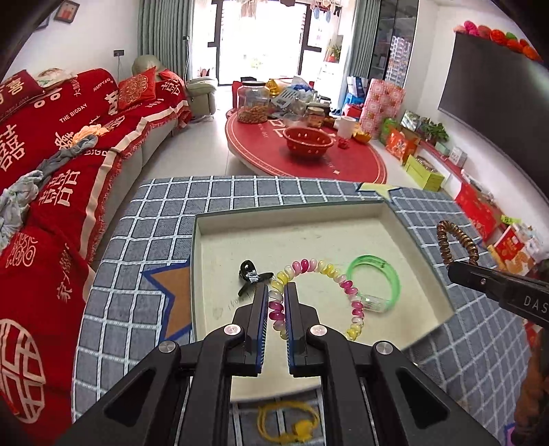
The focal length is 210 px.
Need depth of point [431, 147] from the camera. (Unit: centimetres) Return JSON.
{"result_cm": 159.2}
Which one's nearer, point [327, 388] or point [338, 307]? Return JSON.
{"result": "point [327, 388]"}
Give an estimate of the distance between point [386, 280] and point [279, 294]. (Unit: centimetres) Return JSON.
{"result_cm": 18.4}
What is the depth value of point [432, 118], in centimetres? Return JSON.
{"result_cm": 166.0}
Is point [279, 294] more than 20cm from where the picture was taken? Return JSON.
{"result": false}
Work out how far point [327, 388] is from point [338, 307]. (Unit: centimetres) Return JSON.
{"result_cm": 17.7}
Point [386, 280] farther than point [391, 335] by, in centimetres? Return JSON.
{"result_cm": 4.9}
